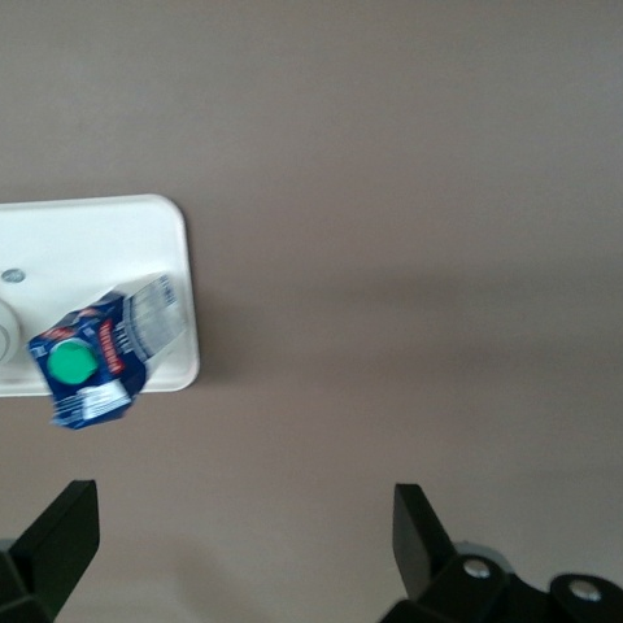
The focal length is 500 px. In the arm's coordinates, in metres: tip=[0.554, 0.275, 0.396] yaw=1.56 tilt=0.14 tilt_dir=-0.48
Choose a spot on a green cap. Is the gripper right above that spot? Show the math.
Green cap: pixel (72, 362)
Spot straight below the gripper: (293, 282)
Error right in the picture ≈ -0.153 m
Error up in the picture ≈ -0.021 m
Picture right, in the arm's axes = (cos(yaw), sin(yaw)) = (cos(1.56), sin(1.56)) = (0.011, 1.000)
Picture up, in the arm's axes = (-sin(yaw), cos(yaw)) = (-1.000, 0.011)
Move = error right · picture right + error up · picture up = -0.153 · (0.011, 1.000) + (-0.021) · (-1.000, 0.011) = (0.019, -0.153) m
Target = tip + move = (0.554, 0.275) + (0.019, -0.153) = (0.573, 0.122) m
Length of the move = √(0.019² + (-0.153)²) = 0.154 m
Lined up (within 0.02 m)? 0.154 ≥ 0.02, so no
